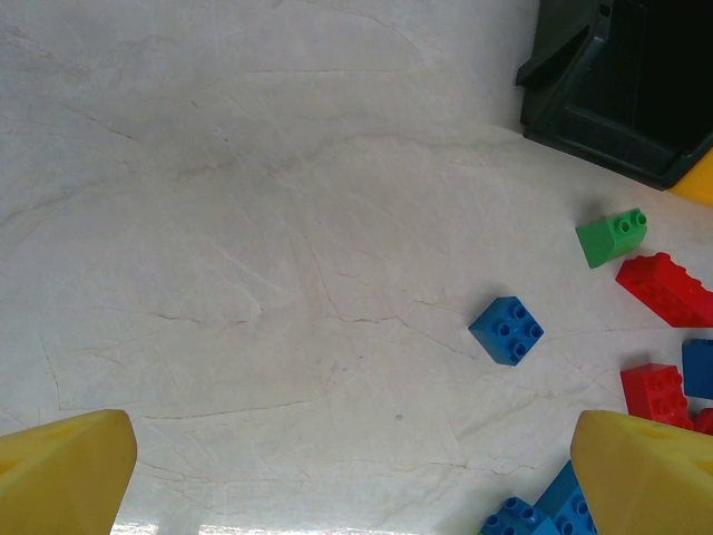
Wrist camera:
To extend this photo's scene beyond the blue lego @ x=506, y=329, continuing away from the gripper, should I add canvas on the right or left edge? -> Right
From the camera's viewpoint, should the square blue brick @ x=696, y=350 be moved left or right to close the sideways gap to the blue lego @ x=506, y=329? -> Left
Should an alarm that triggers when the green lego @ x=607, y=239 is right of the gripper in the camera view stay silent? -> No
